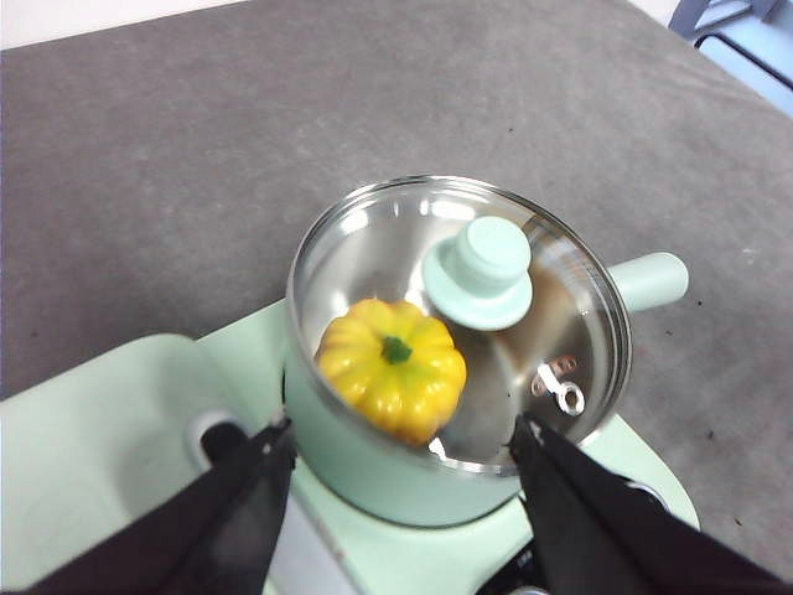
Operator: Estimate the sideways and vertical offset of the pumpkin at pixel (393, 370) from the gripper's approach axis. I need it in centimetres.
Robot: 0.7 centimetres to the left, 5.9 centimetres down.
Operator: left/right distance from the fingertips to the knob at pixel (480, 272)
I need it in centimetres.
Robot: 2.9 centimetres to the right.
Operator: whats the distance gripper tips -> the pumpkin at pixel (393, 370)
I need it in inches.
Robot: 6.0 inches.
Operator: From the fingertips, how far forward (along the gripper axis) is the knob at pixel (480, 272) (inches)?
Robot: 4.3 inches.
